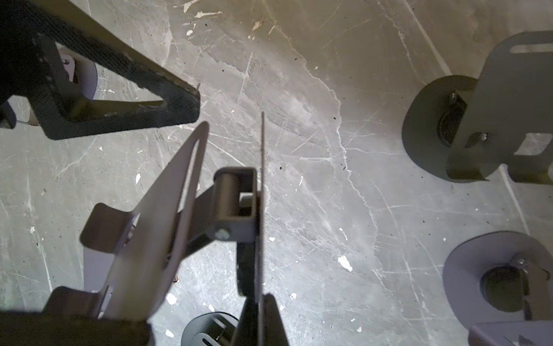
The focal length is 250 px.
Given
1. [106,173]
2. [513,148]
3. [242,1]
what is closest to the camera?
[513,148]

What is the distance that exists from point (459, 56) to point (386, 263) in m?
0.182

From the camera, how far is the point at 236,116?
26.1 cm

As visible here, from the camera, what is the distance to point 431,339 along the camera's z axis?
0.783 ft

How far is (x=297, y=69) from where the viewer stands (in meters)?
0.251

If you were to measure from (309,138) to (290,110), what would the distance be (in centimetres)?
3.2

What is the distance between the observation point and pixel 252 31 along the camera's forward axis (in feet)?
0.843

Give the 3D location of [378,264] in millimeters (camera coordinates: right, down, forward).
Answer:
(92, 78, 244)

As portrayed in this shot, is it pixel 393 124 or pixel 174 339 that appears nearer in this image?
pixel 393 124

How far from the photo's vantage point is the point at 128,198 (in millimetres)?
281

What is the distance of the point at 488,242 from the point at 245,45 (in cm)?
27.8

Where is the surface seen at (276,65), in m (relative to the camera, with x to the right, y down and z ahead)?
(-0.001, -0.102, 0.254)

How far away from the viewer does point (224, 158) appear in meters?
0.263

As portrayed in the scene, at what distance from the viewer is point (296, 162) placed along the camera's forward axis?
25.3 centimetres

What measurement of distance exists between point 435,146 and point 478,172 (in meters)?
0.055

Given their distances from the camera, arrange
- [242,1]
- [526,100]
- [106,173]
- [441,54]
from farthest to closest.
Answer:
[106,173] → [242,1] → [441,54] → [526,100]

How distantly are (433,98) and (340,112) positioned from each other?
0.258 ft

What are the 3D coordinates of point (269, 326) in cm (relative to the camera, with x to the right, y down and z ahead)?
(-0.3, 4.3, 7.7)

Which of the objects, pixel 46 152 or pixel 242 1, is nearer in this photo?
pixel 242 1

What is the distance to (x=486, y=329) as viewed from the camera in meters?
0.186

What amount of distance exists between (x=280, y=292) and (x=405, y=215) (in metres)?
0.137

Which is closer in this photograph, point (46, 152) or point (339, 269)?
point (339, 269)

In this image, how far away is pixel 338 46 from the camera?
24.5 cm
